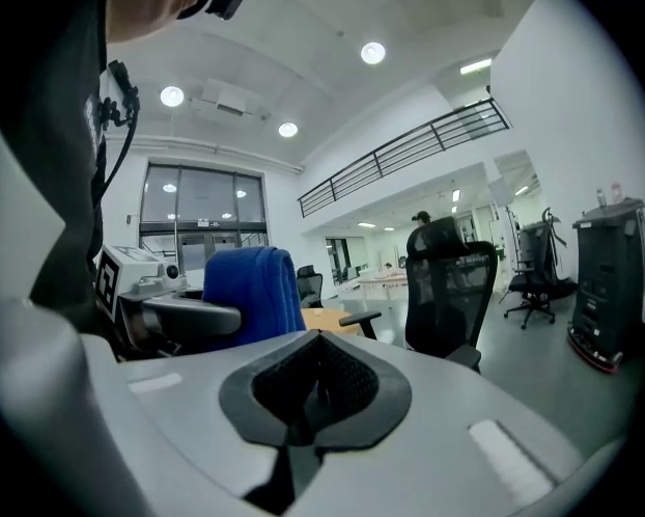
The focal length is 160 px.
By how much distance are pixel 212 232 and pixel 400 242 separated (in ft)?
21.828

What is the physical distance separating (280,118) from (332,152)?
71.35 inches

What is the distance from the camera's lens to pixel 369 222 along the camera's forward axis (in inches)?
214.72

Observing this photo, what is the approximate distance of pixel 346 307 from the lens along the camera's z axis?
152.95 inches

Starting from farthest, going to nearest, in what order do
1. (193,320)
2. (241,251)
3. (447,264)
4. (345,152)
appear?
1. (345,152)
2. (447,264)
3. (241,251)
4. (193,320)

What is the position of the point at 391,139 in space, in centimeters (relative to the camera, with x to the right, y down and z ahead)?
(165.2, -281.3, 300.7)

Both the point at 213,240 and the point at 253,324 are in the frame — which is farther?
the point at 213,240

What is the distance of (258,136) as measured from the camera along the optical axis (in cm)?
374.0

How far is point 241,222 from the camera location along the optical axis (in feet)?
13.783

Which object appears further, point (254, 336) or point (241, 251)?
point (241, 251)

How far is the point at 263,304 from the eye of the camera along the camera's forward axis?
12.1 centimetres

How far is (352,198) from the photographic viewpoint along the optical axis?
3968 mm

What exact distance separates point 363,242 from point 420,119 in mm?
4966

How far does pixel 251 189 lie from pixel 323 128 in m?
2.935

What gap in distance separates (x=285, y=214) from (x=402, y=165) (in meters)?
3.706

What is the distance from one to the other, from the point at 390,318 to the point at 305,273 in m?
1.688

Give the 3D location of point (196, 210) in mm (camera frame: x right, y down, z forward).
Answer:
(-3354, -1262, 3399)

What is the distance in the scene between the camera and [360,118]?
344.5 centimetres

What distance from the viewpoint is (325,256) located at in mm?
6018

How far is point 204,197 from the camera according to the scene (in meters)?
3.565

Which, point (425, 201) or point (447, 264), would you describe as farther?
point (425, 201)

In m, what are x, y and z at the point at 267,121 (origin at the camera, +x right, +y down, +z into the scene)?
(-1.523, -3.741, 3.328)

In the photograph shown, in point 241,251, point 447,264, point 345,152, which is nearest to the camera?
point 241,251
